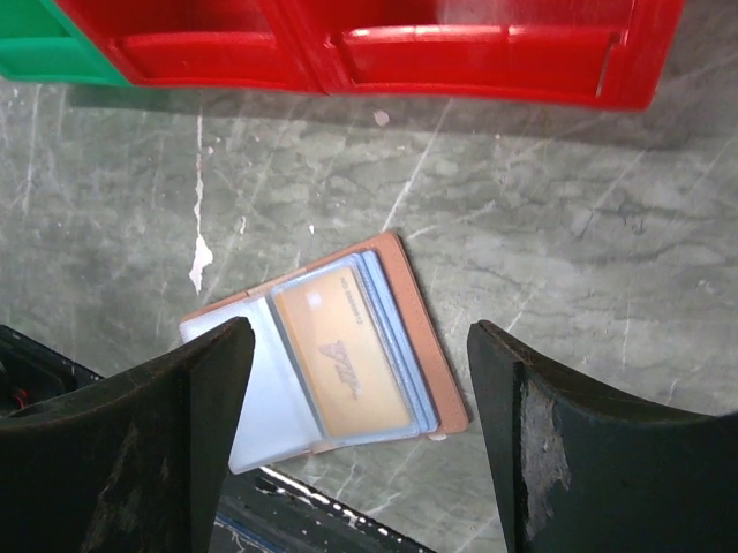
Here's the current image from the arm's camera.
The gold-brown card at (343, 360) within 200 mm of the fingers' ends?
yes
